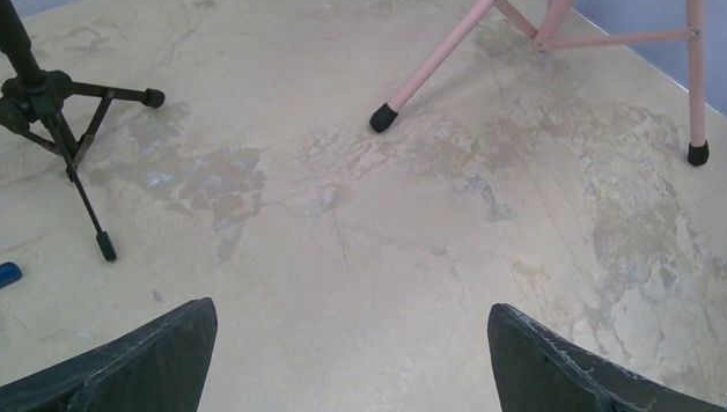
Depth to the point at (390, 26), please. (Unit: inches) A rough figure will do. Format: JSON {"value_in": 23}
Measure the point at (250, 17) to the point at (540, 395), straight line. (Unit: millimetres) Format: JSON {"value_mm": 543}
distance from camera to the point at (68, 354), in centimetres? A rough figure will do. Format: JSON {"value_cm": 34}
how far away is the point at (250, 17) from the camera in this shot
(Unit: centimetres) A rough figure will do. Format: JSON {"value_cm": 56}
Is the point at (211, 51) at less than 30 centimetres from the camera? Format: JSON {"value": false}
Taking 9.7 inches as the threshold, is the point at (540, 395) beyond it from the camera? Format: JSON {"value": false}
